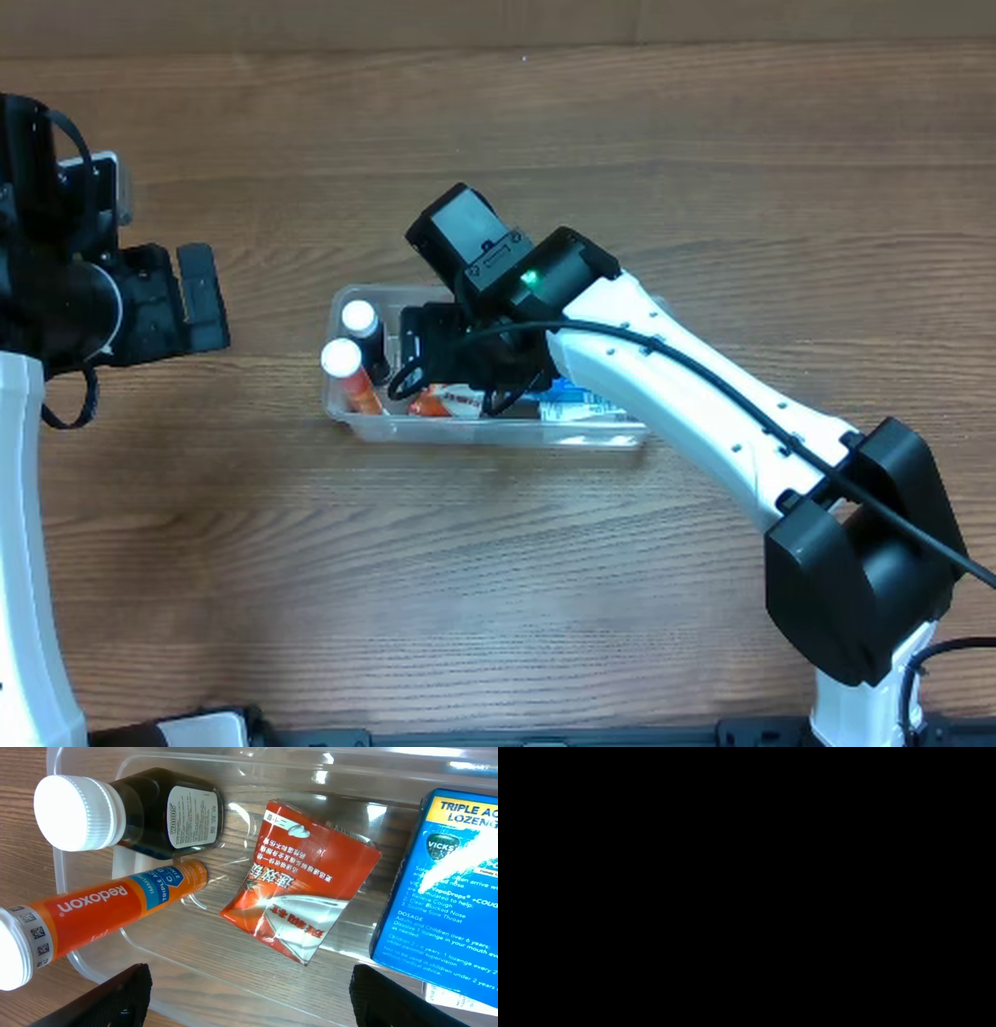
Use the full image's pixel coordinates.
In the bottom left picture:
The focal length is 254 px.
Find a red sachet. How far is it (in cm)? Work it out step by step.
Location: (303, 891)
Edge pixels: (270, 946), (325, 827)
Apparent span = sqrt((325 - 270)**2 + (946 - 827)**2) = 131 px
Physical span ~ 8.2 cm
Depth = focal length * physical span / apparent span = 254 * 8.2 / 131 = 15.9 cm
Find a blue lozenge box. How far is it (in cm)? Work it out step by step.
Location: (443, 879)
Edge pixels: (433, 790), (433, 985)
Apparent span = 985 - 790 = 195 px
Physical span ~ 8.3 cm
Depth = focal length * physical span / apparent span = 254 * 8.3 / 195 = 10.8 cm
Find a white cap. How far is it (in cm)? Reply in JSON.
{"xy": [78, 813], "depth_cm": 9.5}
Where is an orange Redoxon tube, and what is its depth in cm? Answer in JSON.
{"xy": [102, 906], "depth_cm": 12.1}
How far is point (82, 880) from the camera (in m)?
0.269
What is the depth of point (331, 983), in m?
0.202
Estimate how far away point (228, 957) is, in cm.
23.0
